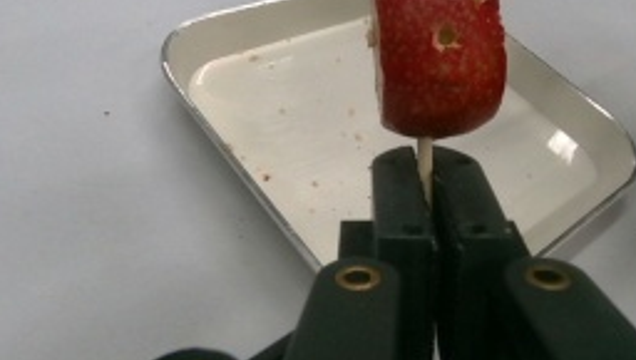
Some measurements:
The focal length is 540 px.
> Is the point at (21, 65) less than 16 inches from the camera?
yes
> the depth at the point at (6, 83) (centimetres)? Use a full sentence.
The point at (6, 83) sits 20.2 centimetres from the camera.
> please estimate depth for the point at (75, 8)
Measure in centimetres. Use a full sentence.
Looking through the camera, the point at (75, 8) is about 23.5 centimetres away.
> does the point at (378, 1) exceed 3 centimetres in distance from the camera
yes
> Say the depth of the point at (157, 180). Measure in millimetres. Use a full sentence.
The point at (157, 180) sits 185 millimetres from the camera.
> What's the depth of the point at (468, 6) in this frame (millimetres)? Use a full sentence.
The z-distance from the camera to the point at (468, 6) is 81 millimetres.
